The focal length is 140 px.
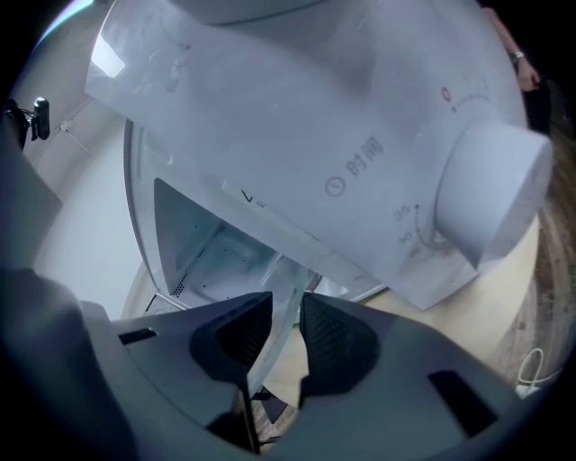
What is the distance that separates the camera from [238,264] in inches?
15.17

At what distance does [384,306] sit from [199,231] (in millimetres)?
366

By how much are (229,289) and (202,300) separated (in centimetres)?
7.7

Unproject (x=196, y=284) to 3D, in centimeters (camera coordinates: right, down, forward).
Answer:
(-21.6, 13.6, 26.9)

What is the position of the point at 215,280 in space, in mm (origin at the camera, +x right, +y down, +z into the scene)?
(-188, 140, 311)

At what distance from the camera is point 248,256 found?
1.385ft

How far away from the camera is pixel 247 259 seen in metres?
0.41

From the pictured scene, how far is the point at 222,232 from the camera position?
0.41 m

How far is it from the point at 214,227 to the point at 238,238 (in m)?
0.09

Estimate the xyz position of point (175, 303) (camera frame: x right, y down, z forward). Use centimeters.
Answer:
(-23.9, 16.3, 21.3)

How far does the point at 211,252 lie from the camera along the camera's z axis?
34.9 cm

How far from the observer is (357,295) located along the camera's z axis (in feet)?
0.35

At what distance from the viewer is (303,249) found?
8.3 cm

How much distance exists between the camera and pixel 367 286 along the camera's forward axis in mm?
99

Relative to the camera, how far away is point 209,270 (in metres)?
0.31
